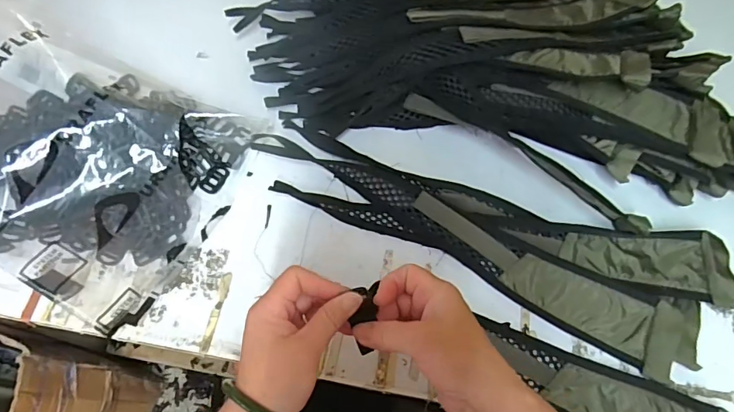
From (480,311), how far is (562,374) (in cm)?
9.7

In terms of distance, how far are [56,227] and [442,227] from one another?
1.403 feet

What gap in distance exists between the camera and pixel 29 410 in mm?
651

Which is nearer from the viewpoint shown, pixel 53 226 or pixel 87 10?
pixel 53 226

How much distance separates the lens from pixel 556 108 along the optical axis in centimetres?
53.2

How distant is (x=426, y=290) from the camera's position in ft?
1.158

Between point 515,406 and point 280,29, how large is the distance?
21.40 inches

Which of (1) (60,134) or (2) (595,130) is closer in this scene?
(1) (60,134)

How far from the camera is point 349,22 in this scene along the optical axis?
584mm

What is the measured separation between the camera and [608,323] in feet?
1.557

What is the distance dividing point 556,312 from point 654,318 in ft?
0.301

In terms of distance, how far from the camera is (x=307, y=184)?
53.6 cm

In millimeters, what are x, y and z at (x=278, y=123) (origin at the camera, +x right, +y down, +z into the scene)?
(-109, -100, 575)

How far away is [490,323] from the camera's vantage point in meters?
0.476

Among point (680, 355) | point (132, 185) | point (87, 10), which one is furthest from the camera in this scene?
point (87, 10)

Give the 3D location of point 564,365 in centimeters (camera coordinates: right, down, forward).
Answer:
(19.6, 15.9, 45.7)

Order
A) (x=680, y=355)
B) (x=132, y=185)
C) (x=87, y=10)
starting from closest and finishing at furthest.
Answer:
(x=680, y=355) < (x=132, y=185) < (x=87, y=10)

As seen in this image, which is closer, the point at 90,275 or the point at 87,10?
the point at 90,275

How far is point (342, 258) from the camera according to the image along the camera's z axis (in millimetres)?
511

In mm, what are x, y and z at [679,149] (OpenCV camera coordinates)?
(327, -59, 497)

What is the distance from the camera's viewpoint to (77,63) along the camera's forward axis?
1.867 feet

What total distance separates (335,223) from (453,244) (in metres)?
0.132

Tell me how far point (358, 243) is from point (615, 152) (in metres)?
0.301
